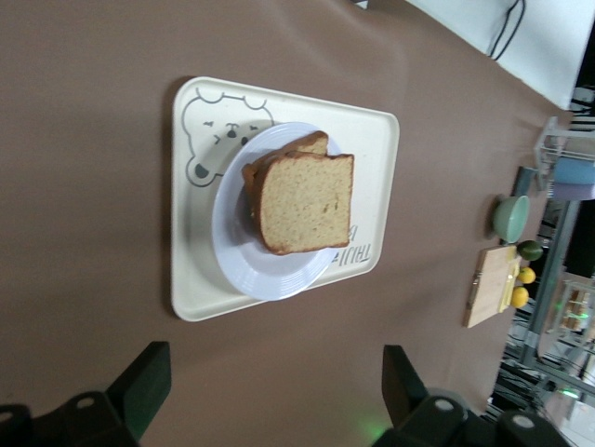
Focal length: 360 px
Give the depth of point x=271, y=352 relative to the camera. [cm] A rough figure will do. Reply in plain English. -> About 53 cm.
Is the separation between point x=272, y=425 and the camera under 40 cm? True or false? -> False.
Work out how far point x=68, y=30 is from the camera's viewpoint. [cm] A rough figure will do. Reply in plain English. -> Its depth is about 28 cm.
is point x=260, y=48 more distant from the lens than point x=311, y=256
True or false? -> False.
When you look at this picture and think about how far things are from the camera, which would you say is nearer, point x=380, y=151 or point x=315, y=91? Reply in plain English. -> Going with point x=315, y=91.
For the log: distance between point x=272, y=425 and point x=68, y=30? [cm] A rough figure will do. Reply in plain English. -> approx 57 cm
